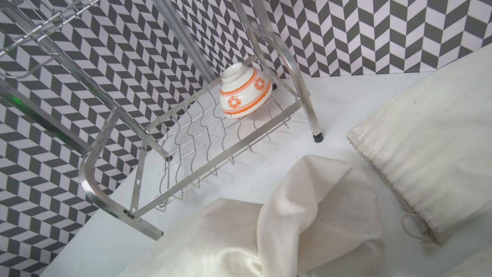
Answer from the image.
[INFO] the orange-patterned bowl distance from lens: 40.8 cm
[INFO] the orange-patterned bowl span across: 10.6 cm
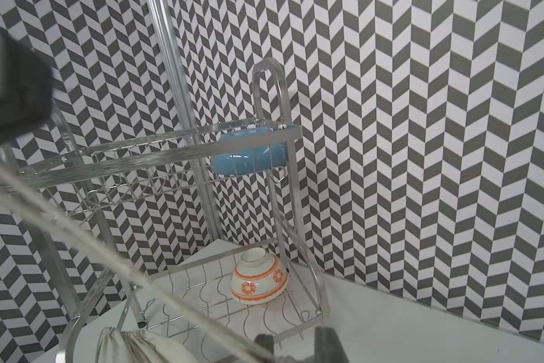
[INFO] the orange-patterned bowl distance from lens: 46.9 cm
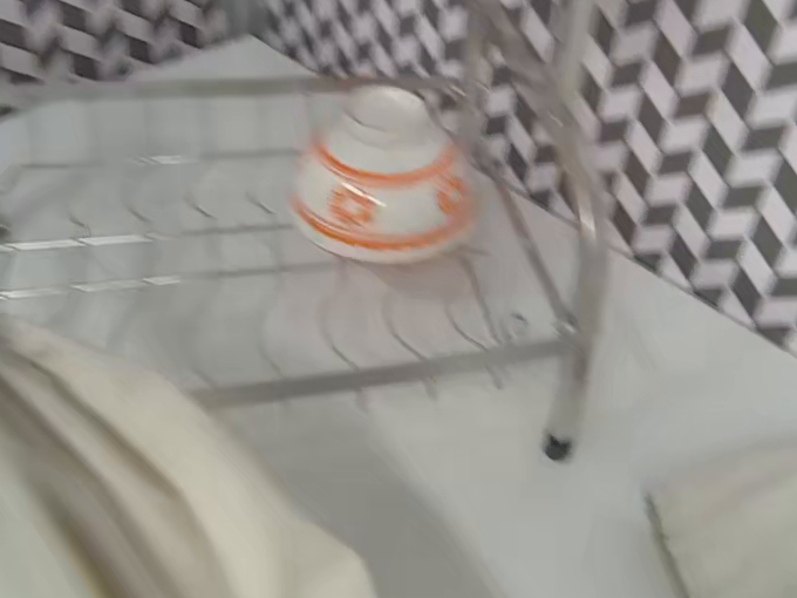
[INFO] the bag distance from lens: 19.5 cm
